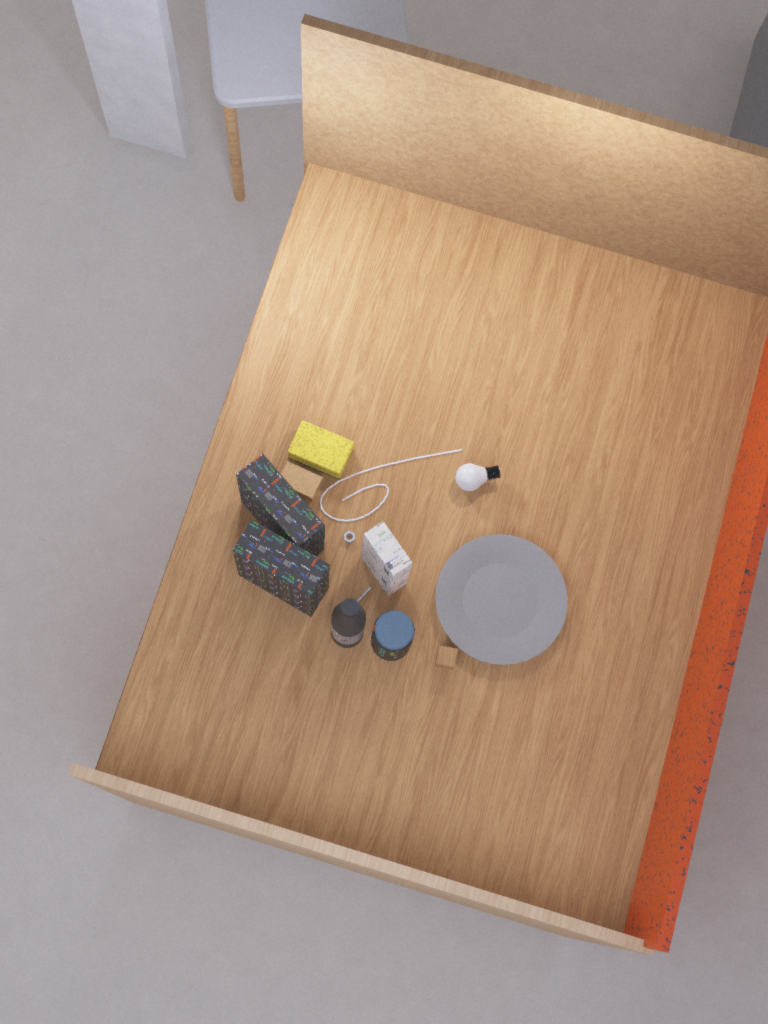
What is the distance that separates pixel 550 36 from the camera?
3586mm

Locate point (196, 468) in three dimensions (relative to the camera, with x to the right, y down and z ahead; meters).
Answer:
(-0.441, -0.102, 3.237)

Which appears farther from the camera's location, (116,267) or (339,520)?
(116,267)

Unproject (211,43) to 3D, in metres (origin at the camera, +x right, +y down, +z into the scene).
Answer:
(-0.378, -1.025, 3.013)

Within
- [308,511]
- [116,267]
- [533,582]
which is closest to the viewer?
[308,511]

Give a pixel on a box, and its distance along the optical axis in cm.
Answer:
(302, 480), 254.3 cm

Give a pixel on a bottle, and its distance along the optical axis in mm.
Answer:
[348, 623], 2325 mm

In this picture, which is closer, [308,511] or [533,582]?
[308,511]

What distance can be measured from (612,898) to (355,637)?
637 millimetres

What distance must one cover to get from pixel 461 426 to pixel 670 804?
0.79 meters

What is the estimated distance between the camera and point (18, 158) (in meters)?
3.42

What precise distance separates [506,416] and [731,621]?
1.982 ft

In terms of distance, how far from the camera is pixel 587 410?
263.1 centimetres

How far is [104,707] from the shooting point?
308.2 centimetres

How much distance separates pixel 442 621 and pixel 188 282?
129.1 centimetres

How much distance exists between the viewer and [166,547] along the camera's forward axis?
3184mm

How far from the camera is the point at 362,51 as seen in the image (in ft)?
7.63

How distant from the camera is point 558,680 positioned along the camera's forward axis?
249.2cm

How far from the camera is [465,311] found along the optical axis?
267.2 centimetres
